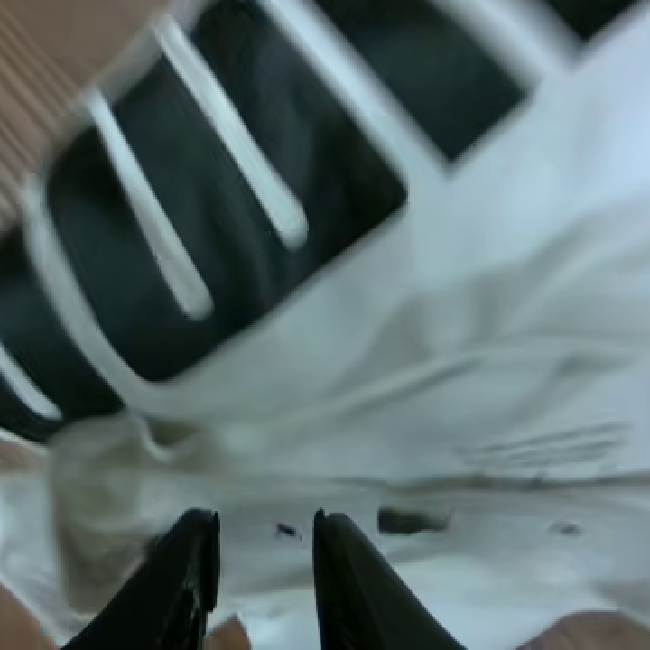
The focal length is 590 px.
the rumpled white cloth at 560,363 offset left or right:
right 2.4 inches
